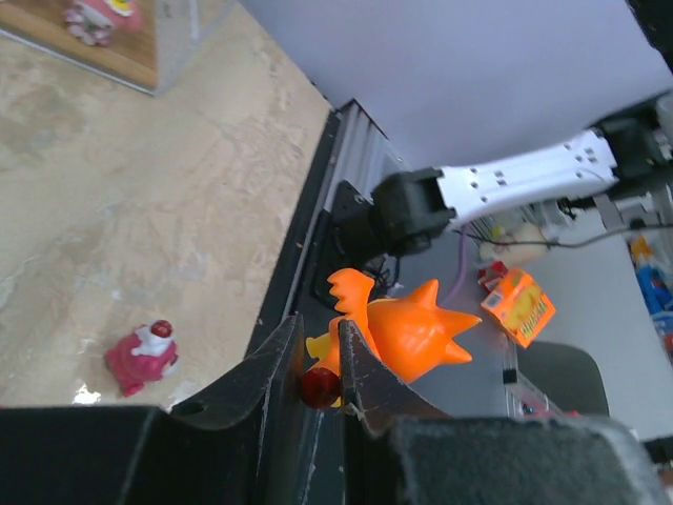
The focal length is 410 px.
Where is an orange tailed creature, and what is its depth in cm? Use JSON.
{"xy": [407, 331], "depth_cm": 16.8}
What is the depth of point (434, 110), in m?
0.698
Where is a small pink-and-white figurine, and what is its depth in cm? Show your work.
Pixel: (143, 357)
Edges: (131, 333), (158, 380)
Size in pixels = √((158 - 131)² + (380 - 333)²) = 54 px
Real size ≈ 3.6 cm
Depth = focal length × real size / size in pixels = 410 × 3.6 / 54 = 27.3 cm
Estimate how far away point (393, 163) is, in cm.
74.4
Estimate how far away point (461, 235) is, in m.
0.840
